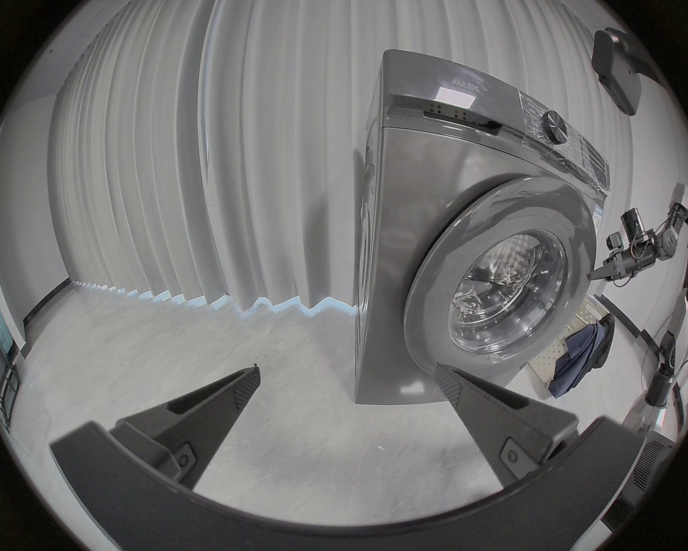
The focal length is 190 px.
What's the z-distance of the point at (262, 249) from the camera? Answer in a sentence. The point at (262, 249) sits about 32.9 in away.
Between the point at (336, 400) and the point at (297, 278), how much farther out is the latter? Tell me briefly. About 14.4 in.
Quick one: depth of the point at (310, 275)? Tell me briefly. 34.9 in or so.
